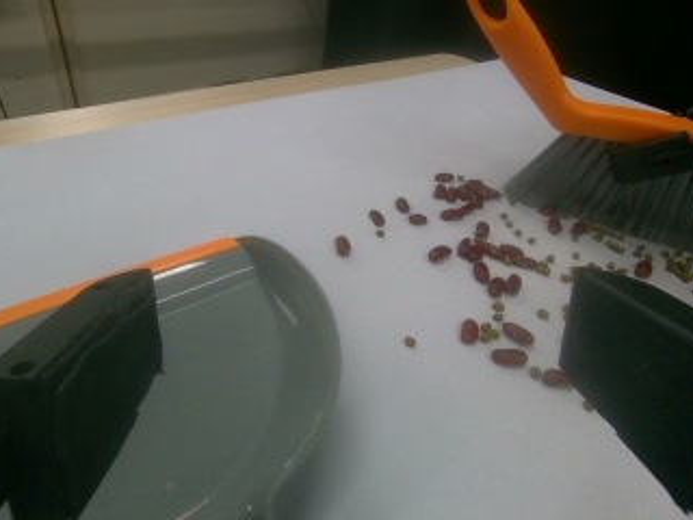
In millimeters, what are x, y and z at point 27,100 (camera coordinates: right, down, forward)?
(-854, -427, 1193)

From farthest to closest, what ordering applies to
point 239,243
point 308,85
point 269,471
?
point 308,85
point 239,243
point 269,471

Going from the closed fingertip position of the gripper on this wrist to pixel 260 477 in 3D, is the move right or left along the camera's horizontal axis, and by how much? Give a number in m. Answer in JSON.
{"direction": "left", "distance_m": 0.032}

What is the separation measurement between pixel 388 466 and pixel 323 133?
0.287 metres

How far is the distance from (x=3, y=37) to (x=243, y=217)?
1236mm

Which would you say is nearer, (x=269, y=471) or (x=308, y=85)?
(x=269, y=471)

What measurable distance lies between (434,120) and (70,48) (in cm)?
123.3

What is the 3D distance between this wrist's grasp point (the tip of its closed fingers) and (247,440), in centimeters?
9.5

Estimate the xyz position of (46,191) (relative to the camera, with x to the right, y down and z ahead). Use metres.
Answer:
(-0.187, -0.043, 0.280)

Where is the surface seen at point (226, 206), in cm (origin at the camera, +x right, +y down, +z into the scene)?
(-7.6, -3.4, 29.4)

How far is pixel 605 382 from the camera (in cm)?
8.5

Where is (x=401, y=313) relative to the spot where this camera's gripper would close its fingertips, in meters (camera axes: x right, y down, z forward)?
(0.026, 0.019, 0.127)

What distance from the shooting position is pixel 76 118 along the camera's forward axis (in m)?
0.404

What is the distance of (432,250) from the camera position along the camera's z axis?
0.280 meters

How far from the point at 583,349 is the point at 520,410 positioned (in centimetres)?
12.7

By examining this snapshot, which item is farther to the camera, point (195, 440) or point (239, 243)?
point (239, 243)

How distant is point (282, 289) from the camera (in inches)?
8.98

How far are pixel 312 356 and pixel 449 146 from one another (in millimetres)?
262

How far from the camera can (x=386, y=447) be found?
18.2 centimetres

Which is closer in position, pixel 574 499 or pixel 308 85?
pixel 574 499

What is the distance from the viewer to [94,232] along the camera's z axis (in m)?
0.257

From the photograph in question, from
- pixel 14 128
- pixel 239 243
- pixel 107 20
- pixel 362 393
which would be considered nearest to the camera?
pixel 362 393

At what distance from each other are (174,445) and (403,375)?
0.325 feet

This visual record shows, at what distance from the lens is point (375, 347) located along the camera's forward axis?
0.221 metres

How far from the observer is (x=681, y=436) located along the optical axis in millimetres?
69

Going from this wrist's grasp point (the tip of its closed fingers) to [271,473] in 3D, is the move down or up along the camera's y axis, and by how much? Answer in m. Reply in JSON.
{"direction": "down", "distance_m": 0.069}

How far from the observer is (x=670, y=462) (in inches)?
2.81
